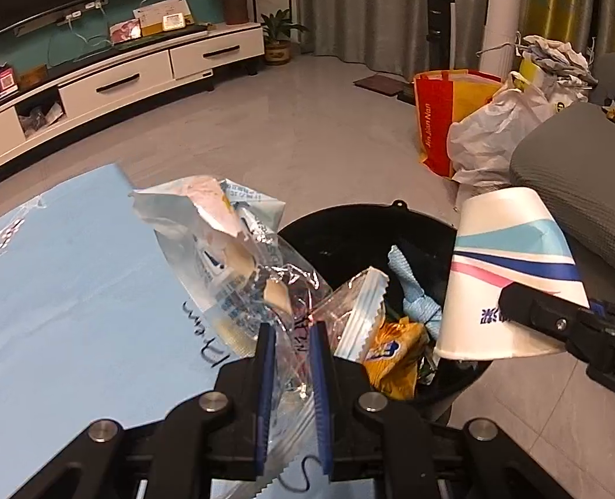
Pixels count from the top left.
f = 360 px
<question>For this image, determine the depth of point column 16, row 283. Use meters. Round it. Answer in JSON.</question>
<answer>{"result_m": 0.30}</answer>
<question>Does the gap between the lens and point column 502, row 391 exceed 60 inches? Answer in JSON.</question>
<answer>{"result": false}</answer>
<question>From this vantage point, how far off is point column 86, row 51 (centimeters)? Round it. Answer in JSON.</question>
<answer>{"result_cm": 145}</answer>
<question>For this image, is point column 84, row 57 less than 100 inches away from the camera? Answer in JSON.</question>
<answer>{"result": true}</answer>
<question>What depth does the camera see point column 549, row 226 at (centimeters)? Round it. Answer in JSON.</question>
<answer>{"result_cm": 15}</answer>
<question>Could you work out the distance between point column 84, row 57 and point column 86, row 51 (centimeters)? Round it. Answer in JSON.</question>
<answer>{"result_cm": 11}</answer>
